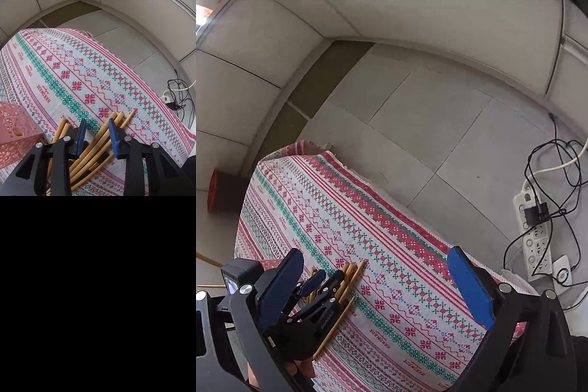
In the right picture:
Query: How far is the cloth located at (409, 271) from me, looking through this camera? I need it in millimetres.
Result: about 208 mm
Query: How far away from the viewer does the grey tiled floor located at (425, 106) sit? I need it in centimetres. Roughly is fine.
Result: about 52 cm
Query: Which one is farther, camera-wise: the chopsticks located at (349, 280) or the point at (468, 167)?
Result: the point at (468, 167)
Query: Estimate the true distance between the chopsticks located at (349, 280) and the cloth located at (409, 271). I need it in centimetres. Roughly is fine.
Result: about 9 cm
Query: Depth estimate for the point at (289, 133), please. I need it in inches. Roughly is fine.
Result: about 32 in
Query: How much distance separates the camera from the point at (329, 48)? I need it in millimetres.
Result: about 820 mm
